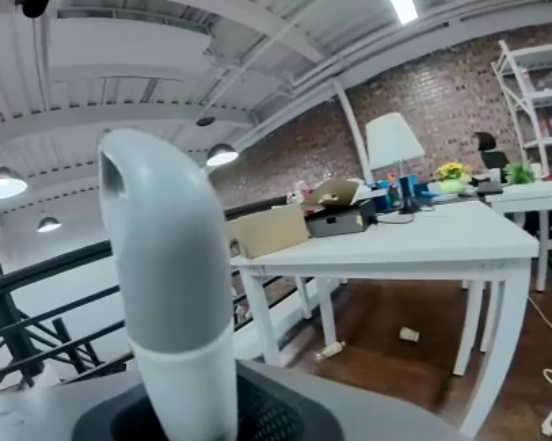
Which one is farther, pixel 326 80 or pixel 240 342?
pixel 326 80

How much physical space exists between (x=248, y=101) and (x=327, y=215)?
157.47 inches

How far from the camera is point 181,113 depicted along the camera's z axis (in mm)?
3060

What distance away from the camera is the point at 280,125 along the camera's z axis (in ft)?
13.478

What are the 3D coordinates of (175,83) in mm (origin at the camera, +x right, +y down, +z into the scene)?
(-1314, -2091, 2580)

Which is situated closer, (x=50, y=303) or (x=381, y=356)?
(x=381, y=356)

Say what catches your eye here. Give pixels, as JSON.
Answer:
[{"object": "white handle", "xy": [172, 324]}]

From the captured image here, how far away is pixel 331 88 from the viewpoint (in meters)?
3.284

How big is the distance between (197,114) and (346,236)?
3.591 meters

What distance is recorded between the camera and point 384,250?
43.6cm

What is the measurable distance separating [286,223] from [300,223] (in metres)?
0.052

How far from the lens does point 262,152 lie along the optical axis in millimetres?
4553

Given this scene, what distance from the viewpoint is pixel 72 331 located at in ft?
9.907

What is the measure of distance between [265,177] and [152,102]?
2.686 meters

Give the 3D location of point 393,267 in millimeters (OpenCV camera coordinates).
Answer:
(264, 94, 443)

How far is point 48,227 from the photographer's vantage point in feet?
8.803

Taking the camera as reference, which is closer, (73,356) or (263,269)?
(263,269)

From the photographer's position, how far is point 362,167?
3.253 meters
